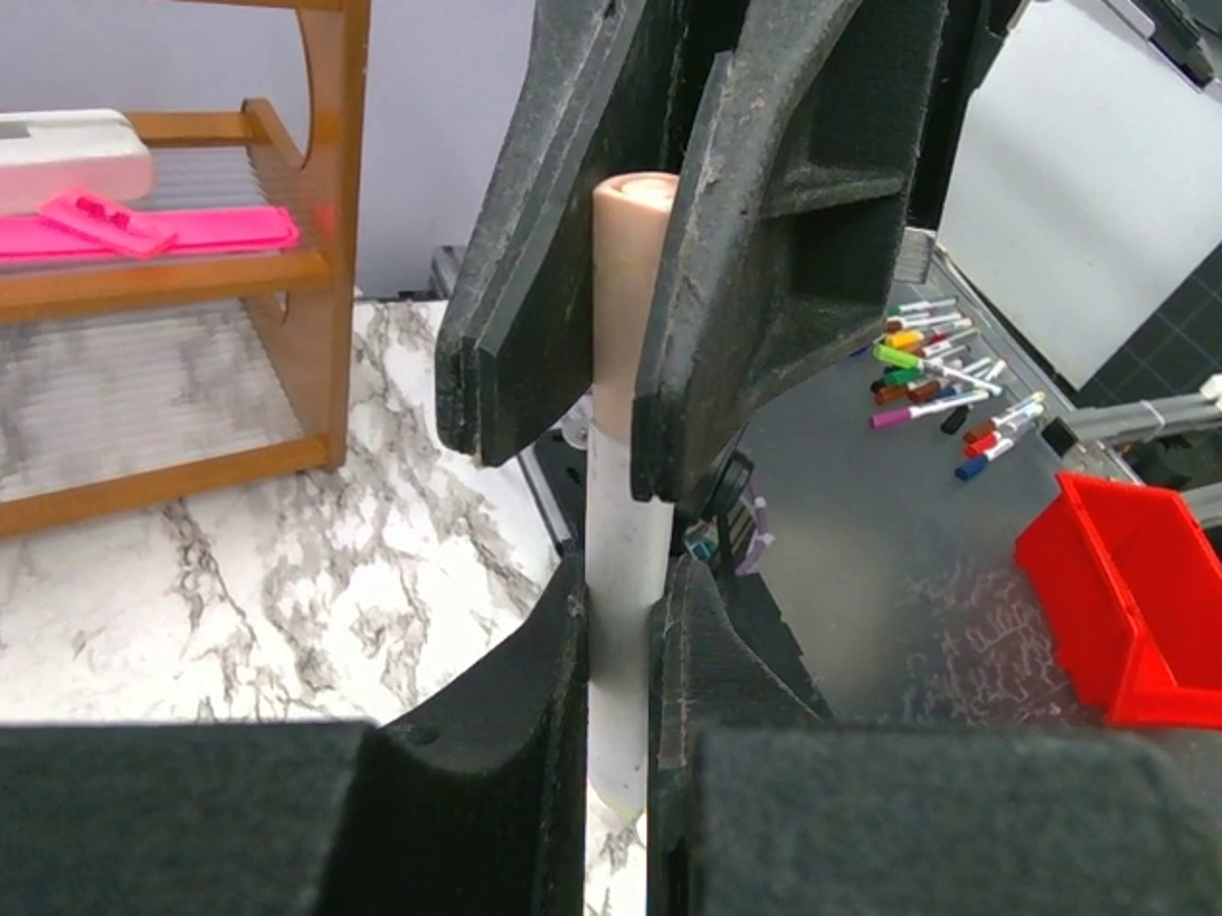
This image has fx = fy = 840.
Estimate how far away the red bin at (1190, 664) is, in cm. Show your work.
Physical span ≈ 19.7 cm
Edge pixels: (1059, 481), (1211, 728)
Span in the image = √((1211 − 1059)² + (728 − 481)²) = 290 px
Depth = focal length × physical span / span in the image = 840 × 19.7 / 290 = 57.1 cm
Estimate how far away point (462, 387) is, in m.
0.09
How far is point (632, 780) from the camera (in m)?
0.13
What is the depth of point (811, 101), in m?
0.12
